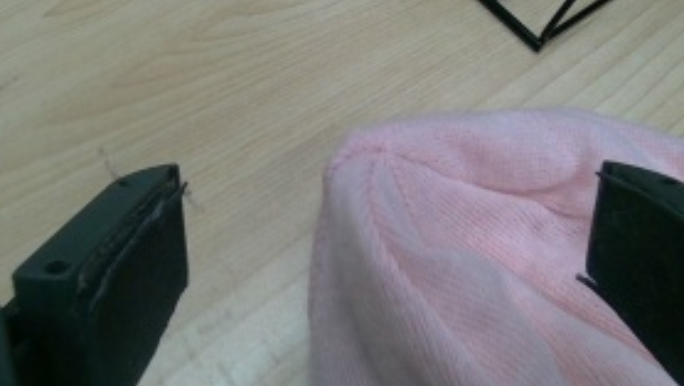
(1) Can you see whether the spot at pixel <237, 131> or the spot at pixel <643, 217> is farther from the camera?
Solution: The spot at pixel <237, 131>
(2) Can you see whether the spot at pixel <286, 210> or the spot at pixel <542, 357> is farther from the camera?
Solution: The spot at pixel <286, 210>
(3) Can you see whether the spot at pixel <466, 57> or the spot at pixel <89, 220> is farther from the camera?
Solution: The spot at pixel <466, 57>
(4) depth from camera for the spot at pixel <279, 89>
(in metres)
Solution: 0.224 metres
